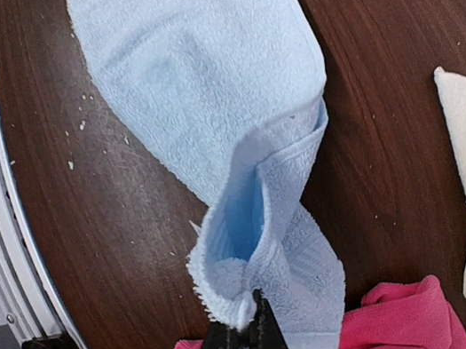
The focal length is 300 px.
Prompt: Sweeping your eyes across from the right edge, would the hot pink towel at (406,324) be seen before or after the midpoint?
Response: before

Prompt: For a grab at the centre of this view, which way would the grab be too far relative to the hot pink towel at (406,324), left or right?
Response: left

